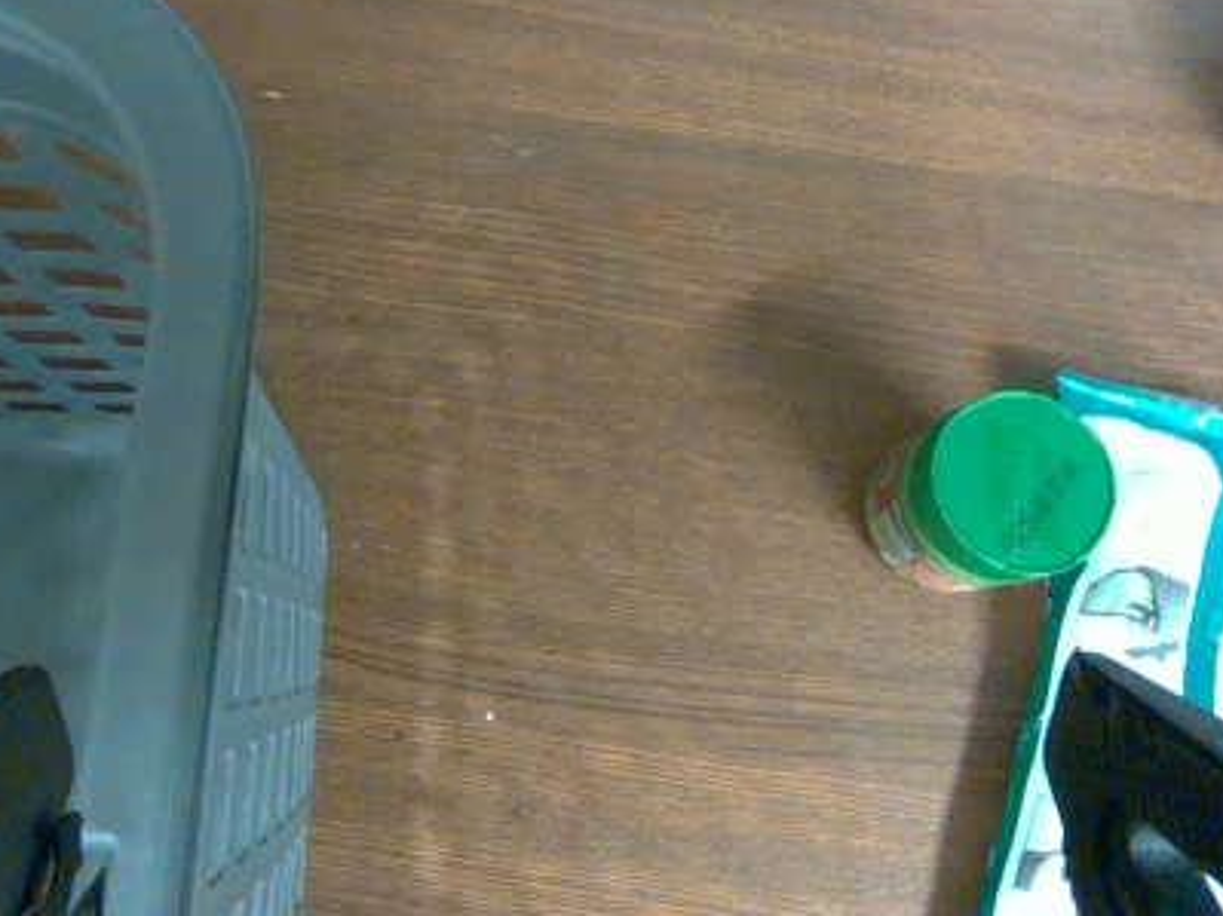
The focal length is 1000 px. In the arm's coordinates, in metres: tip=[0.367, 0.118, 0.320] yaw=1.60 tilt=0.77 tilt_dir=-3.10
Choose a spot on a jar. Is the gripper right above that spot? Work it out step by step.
Jar: at (985, 507)
Where the gripper would land: (567, 700)
Gap right in the image ≈ 0.148 m
Gap up in the image ≈ 0.067 m
Image right, in the arm's axes = (cos(yaw), sin(yaw)) = (cos(1.60), sin(1.60)) = (-0.029, 1.000)
Image up, in the arm's axes = (-sin(yaw), cos(yaw)) = (-1.000, -0.029)
Move = gap right * image right + gap up * image up = 0.148 * (-0.029, 1.000) + 0.067 * (-1.000, -0.029) = (-0.071, 0.146) m
Target = tip + move = (0.367, 0.118) + (-0.071, 0.146) = (0.296, 0.264) m
Length of the move = sqrt((-0.071)^2 + 0.146^2) = 0.162 m
Lined up (within 0.02 m)? 0.162 >= 0.02, so no
